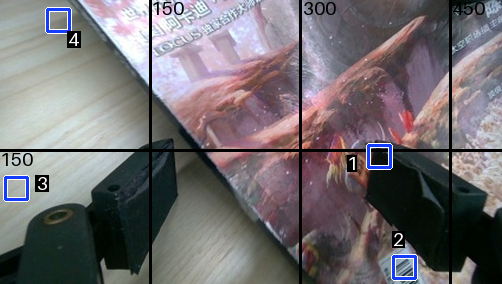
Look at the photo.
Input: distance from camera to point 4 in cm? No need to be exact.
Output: 12
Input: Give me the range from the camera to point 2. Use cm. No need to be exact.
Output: 9
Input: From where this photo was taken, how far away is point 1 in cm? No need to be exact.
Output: 8
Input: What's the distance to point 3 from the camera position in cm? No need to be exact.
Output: 9
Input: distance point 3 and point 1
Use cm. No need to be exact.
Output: 12
